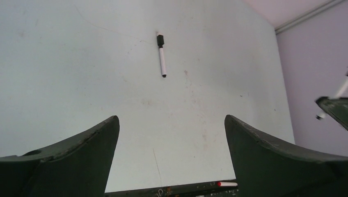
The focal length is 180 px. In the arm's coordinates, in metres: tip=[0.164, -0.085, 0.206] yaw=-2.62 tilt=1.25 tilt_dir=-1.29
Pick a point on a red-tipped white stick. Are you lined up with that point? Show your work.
Red-tipped white stick: at (226, 184)
Spot straight below the gripper: (106, 136)
Offset right in the picture ≈ 0.316 m
Offset up in the picture ≈ -0.108 m
Picture right, in the arm's axes = (cos(yaw), sin(yaw)) = (cos(-2.62), sin(-2.62)) = (-0.867, -0.498)
Picture up, in the arm's axes = (-sin(yaw), cos(yaw)) = (0.498, -0.867)
Move = offset right × picture right + offset up × picture up = 0.316 × (-0.867, -0.498) + (-0.108) × (0.498, -0.867) = (-0.328, -0.064) m
Target = tip + move = (0.164, -0.085) + (-0.328, -0.064) = (-0.164, -0.149) m
Distance to move = √((-0.328)² + (-0.064)²) = 0.334 m
Lined up (within 0.02 m)? 0.334 ≥ 0.02, so no
